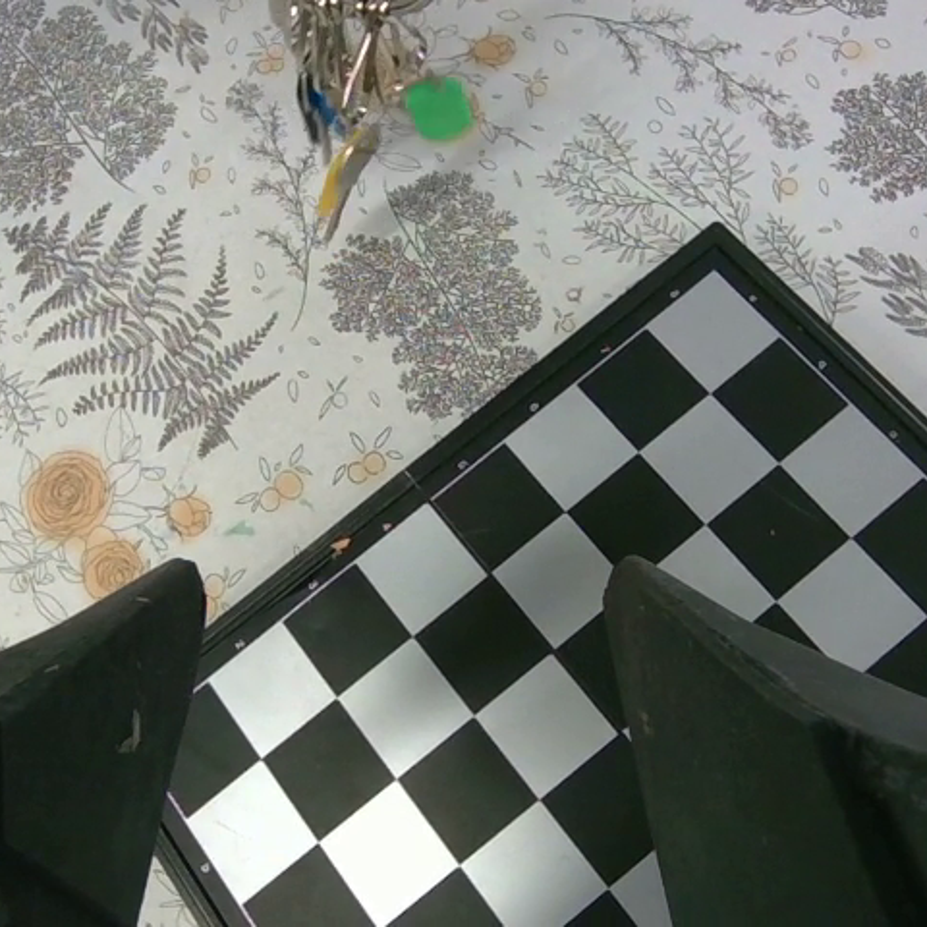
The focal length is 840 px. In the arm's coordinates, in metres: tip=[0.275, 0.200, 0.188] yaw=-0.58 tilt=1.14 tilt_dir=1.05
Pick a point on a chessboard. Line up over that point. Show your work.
Chessboard: pixel (408, 781)
Going straight down, the gripper lands at: (466, 635)
Error right in the picture ≈ -0.022 m
Error up in the picture ≈ -0.050 m
Picture right, in the arm's axes = (cos(yaw), sin(yaw)) = (cos(-0.58), sin(-0.58)) = (0.836, -0.548)
Picture up, in the arm's axes = (-sin(yaw), cos(yaw)) = (0.548, 0.836)
Move = error right * picture right + error up * picture up = -0.022 * (0.836, -0.548) + (-0.050) * (0.548, 0.836) = (-0.046, -0.030) m
New position = tip + move = (0.275, 0.200) + (-0.046, -0.030) = (0.229, 0.170) m
Length of the move = sqrt((-0.046)^2 + (-0.030)^2) = 0.055 m
Lined up to begin with (within 0.02 m)? 0.055 >= 0.02, so no
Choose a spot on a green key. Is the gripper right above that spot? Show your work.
Green key: pixel (437, 97)
Going straight down, the gripper lands at: (466, 635)
Error right in the picture ≈ -0.008 m
Error up in the picture ≈ 0.242 m
Picture right, in the arm's axes = (cos(yaw), sin(yaw)) = (cos(-0.58), sin(-0.58)) = (0.836, -0.548)
Picture up, in the arm's axes = (-sin(yaw), cos(yaw)) = (0.548, 0.836)
Move = error right * picture right + error up * picture up = -0.008 * (0.836, -0.548) + 0.242 * (0.548, 0.836) = (0.126, 0.207) m
New position = tip + move = (0.275, 0.200) + (0.126, 0.207) = (0.401, 0.407) m
Length of the move = sqrt(0.126^2 + 0.207^2) = 0.242 m
Lined up (within 0.02 m)? 0.242 >= 0.02, so no
